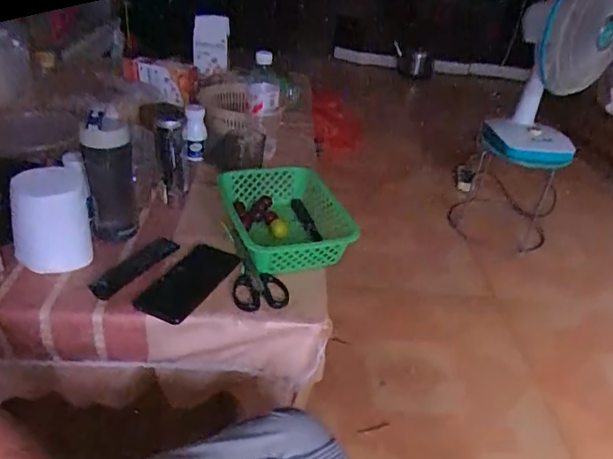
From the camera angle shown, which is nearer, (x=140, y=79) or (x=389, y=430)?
(x=389, y=430)

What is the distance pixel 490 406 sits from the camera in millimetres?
1074

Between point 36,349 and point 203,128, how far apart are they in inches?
20.80

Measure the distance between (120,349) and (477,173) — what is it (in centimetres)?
133.2

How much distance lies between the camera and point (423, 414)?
106.5 centimetres

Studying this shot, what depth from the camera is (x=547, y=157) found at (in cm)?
144.7

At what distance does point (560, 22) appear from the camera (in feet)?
3.87

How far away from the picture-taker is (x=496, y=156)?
5.149ft

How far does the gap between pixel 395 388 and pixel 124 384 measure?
0.62 metres

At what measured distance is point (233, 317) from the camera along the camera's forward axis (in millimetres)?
667

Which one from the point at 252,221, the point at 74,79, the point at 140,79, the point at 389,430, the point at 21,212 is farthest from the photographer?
the point at 140,79

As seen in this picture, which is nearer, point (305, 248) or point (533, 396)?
point (305, 248)

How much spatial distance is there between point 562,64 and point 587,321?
0.69 meters

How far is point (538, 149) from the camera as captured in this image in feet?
4.75

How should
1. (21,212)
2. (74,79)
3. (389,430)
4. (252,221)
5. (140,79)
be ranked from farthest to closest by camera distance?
(140,79), (74,79), (389,430), (252,221), (21,212)

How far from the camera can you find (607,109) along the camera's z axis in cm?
207.4

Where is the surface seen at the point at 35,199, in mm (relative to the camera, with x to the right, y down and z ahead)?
(-353, -40, 648)

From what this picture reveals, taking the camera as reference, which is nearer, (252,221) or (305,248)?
(305,248)

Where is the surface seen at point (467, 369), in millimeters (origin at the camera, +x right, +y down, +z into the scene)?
(373, 324, 1151)

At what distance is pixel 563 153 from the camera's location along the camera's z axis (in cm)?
144.1

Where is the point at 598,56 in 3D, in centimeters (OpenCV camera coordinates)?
(76.9, -45.5, 131.1)

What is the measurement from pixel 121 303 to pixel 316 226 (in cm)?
36.3

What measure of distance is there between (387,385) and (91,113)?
82.9 cm
